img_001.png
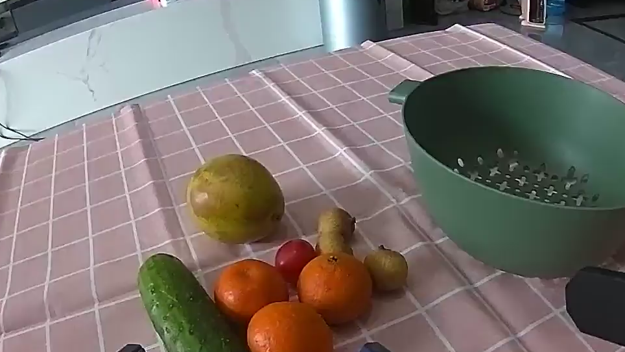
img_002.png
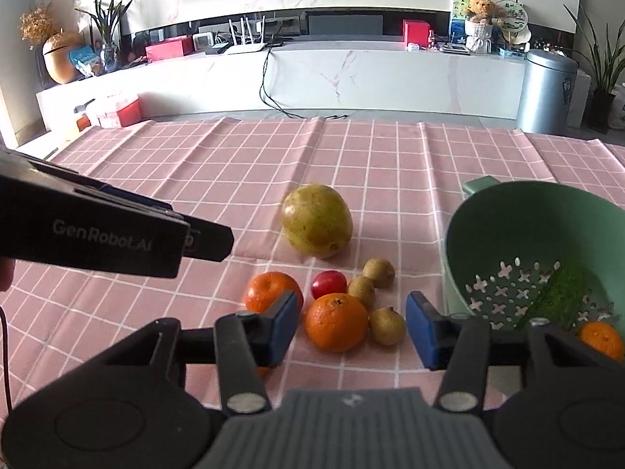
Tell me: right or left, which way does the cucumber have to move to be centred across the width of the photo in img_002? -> left
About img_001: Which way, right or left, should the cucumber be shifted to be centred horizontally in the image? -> right
